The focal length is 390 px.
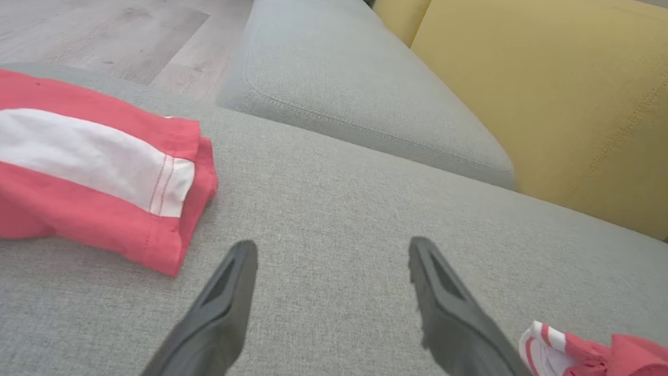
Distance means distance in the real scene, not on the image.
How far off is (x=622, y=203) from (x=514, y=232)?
466mm

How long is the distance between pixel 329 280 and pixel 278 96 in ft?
1.396

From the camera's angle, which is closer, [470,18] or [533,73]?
[533,73]

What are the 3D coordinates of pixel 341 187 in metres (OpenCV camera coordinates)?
(0.006, 0.000, 0.340)

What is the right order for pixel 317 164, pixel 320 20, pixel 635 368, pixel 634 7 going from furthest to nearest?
1. pixel 320 20
2. pixel 634 7
3. pixel 317 164
4. pixel 635 368

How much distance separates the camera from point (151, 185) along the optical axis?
21.1cm

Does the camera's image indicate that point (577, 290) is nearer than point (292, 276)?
No

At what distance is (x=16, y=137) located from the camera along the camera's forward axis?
0.615 ft

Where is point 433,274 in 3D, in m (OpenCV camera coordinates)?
(0.023, 0.020, 0.089)

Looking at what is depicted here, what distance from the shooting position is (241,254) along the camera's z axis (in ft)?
0.315

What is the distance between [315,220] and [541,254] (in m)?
0.228

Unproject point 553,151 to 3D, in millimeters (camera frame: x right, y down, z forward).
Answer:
(418, -69, 736)

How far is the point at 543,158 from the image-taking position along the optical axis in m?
0.757

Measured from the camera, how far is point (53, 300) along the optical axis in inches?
6.71

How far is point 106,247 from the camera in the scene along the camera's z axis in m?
0.187

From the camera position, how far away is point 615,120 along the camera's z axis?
0.642 meters

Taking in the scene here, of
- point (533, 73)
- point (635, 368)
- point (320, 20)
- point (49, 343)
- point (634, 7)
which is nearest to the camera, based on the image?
point (49, 343)

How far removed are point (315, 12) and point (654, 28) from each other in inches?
32.59

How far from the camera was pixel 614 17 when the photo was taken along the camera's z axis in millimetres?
718

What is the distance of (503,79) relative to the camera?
953 mm

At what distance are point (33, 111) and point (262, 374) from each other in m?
0.179

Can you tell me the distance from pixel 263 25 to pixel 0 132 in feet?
2.681

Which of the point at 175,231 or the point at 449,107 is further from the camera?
the point at 449,107
